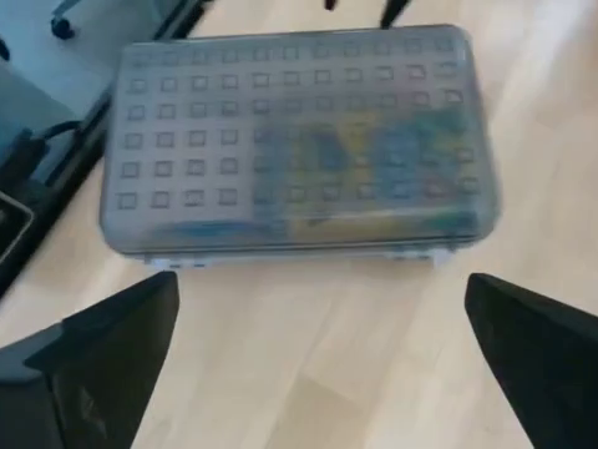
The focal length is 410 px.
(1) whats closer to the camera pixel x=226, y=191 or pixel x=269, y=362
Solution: Pixel x=226, y=191
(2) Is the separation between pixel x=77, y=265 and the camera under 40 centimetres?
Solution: Yes
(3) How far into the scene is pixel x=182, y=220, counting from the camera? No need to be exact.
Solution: About 20 centimetres
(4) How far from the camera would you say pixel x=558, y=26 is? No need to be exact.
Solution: About 31 centimetres
